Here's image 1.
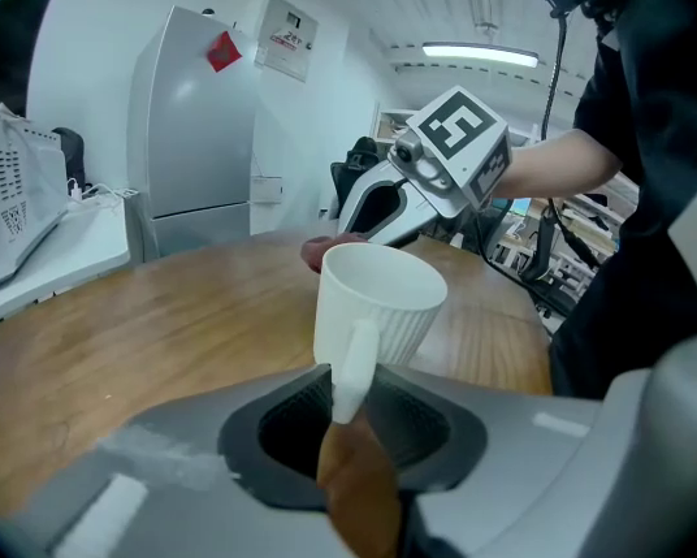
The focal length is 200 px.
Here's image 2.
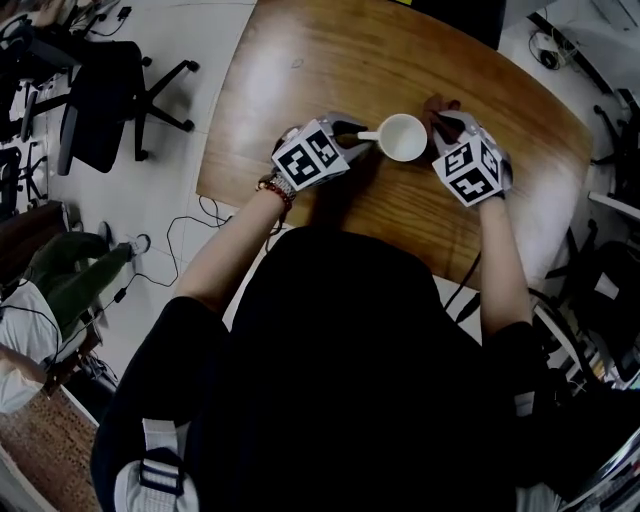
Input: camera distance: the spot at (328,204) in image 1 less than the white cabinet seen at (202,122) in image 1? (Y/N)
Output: N
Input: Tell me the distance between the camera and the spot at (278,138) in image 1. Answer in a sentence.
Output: The camera's distance to the spot at (278,138) in image 1 comes out to 1137mm.
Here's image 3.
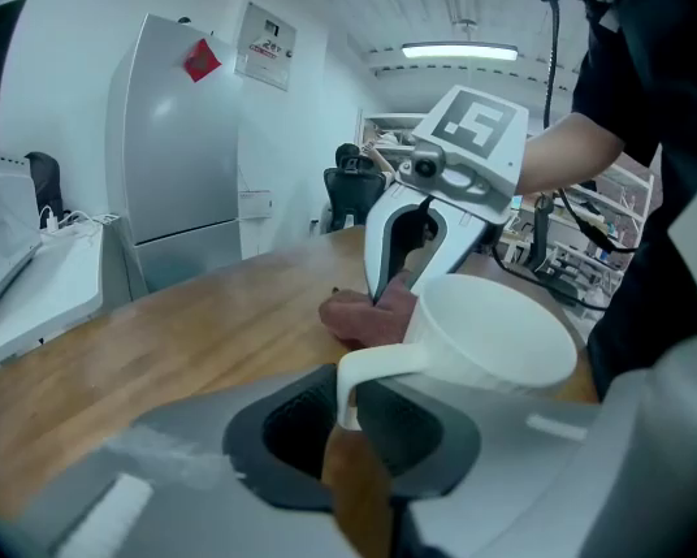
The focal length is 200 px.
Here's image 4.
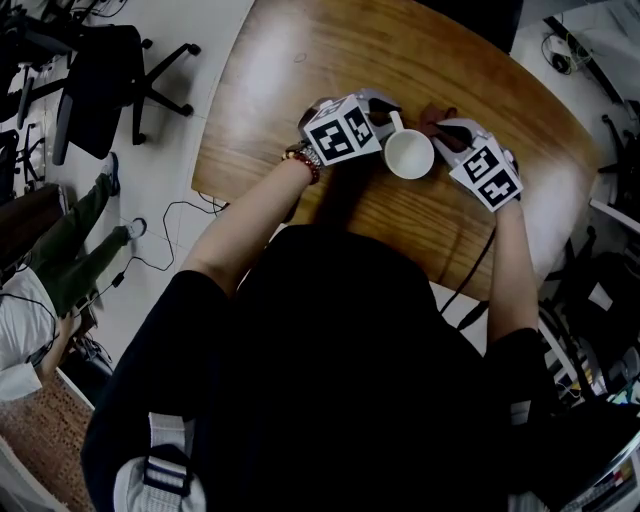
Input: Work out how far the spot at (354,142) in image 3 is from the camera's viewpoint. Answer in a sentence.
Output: The camera's distance to the spot at (354,142) in image 3 comes out to 1978mm.
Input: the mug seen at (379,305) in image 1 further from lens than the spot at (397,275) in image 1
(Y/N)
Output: N
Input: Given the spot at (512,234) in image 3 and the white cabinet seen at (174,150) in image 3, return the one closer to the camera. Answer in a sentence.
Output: Of the two, the spot at (512,234) in image 3 and the white cabinet seen at (174,150) in image 3, the one nearest the camera is the white cabinet seen at (174,150) in image 3.
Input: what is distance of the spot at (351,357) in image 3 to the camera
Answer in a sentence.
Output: From where the picture was taken, the spot at (351,357) in image 3 is about 100mm away.
